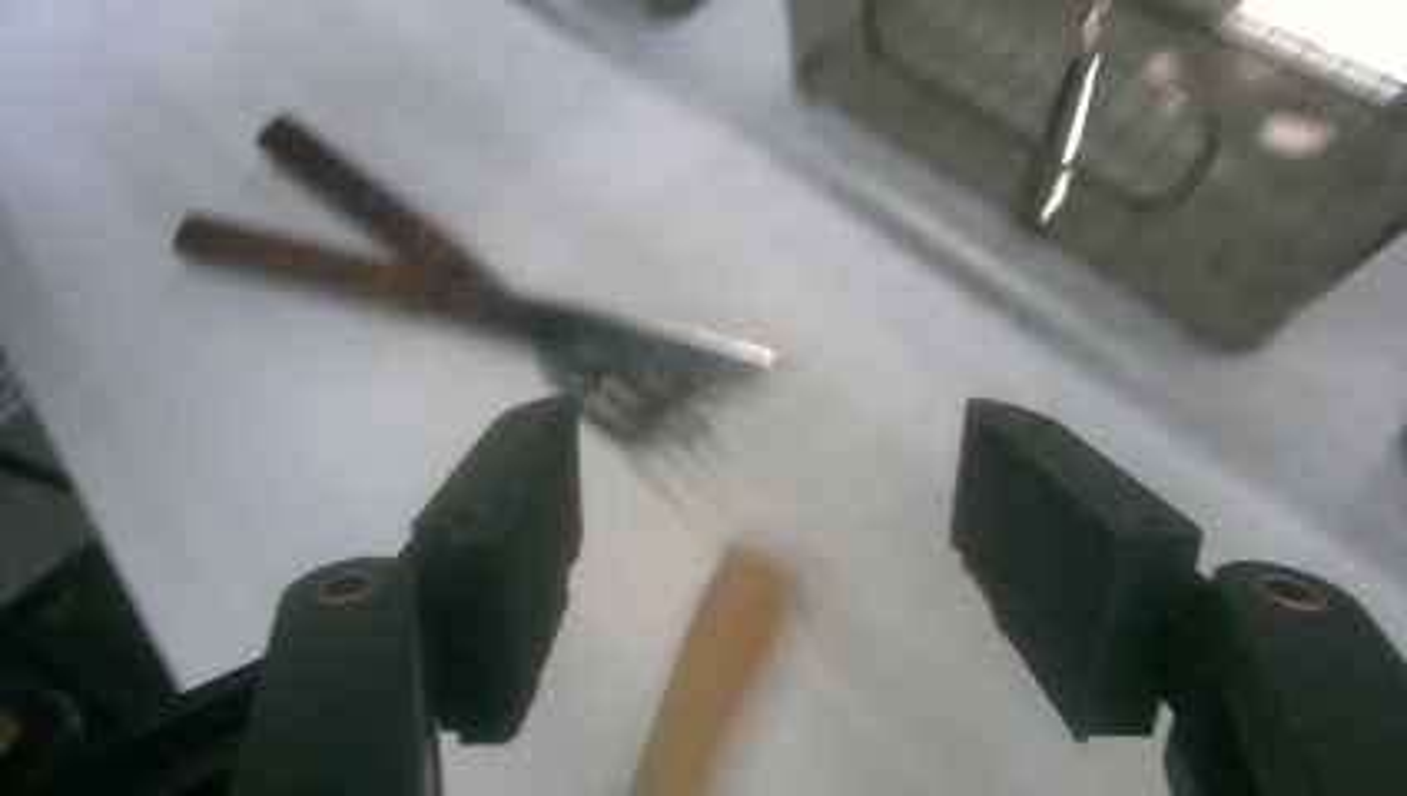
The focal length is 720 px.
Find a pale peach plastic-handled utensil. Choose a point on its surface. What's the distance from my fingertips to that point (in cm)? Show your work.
Where the fingertips would meet: pixel (759, 441), depth ≈ 11.2 cm
Pale peach plastic-handled utensil: pixel (741, 615), depth ≈ 16.6 cm
Ahead = object depth − fingertip depth = 16.6 − 11.2 = 5.4 cm
Right of the fingertips ≈ 0.0 cm
Down from the fingertips ≈ 4.3 cm
Straight-line distance = √(ahead² + right² + down²) = √(5.4² + 0.0² + 4.3²) = 6.9 cm
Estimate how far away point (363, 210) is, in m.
0.230
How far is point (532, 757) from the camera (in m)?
0.167
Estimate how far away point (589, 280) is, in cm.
21.4
